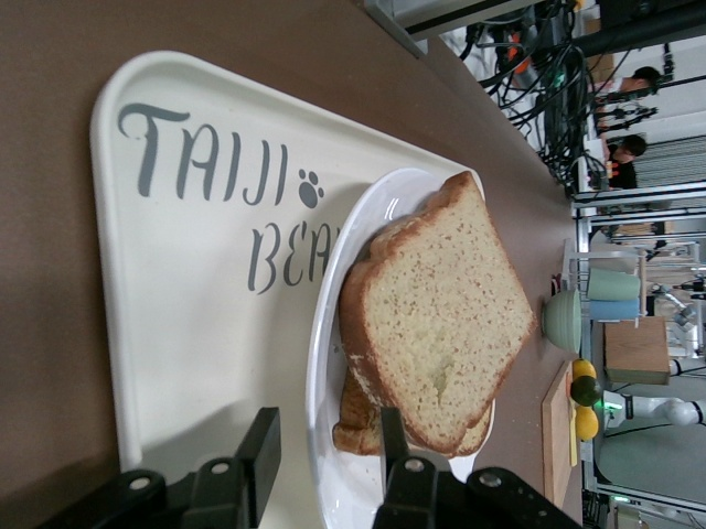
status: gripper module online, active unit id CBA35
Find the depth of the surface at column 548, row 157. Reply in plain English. Maybe 92.3 cm.
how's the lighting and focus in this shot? the lighting is a bit dim and uneven, but the nearby objects are reasonably clear.
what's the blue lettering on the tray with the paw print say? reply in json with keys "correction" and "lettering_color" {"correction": "the lettering isn't blue, it's dark grey, and the visible part reads taiji bear", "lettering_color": "dark grey"}
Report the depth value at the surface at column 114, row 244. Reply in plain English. Roughly 13.3 cm from the viewpoint.
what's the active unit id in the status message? CBA35
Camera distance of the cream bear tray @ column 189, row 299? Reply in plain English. That's 15.9 cm.
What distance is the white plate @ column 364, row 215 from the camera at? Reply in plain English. Close to 20.1 cm.
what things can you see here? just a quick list bread slices, white plate, cream tray, green bowl, fruit, cutting board, cables, robot arm, two people
